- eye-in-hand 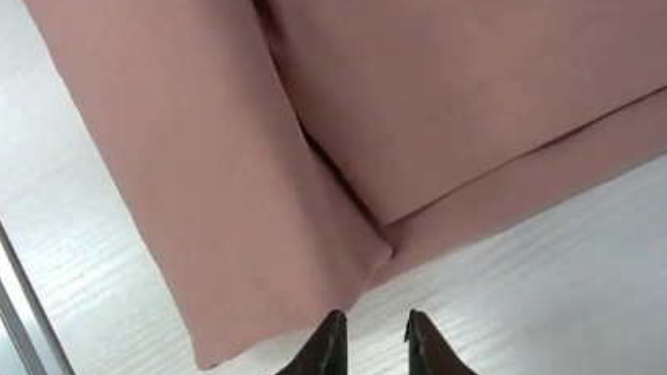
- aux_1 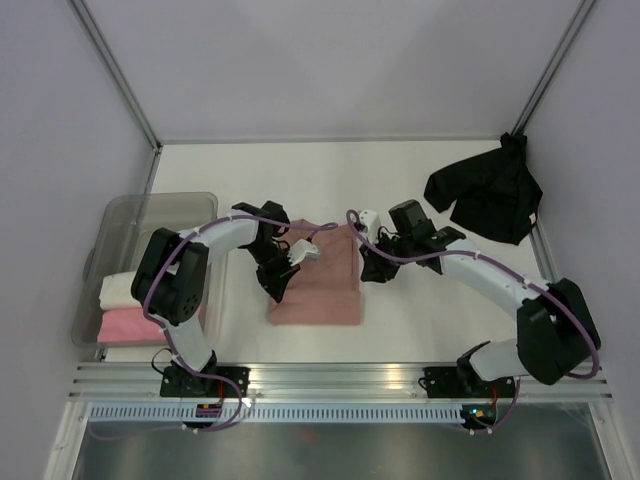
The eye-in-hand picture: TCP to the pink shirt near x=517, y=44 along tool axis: 11 cm.
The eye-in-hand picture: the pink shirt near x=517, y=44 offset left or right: 5 cm to the right.
